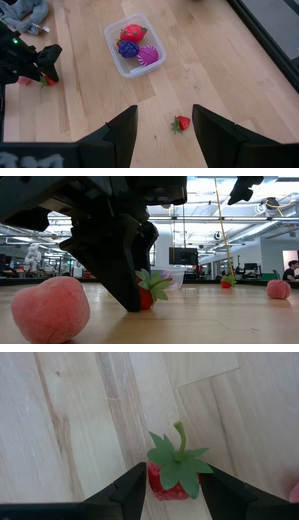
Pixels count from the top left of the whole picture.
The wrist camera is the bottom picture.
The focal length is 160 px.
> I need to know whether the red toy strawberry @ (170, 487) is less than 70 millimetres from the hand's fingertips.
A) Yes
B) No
A
